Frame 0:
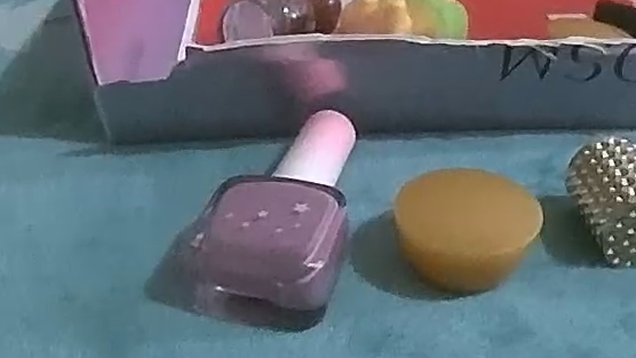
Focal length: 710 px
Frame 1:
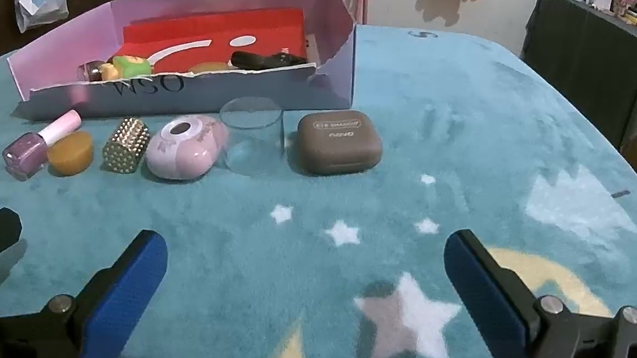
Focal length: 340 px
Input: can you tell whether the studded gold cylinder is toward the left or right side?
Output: Left
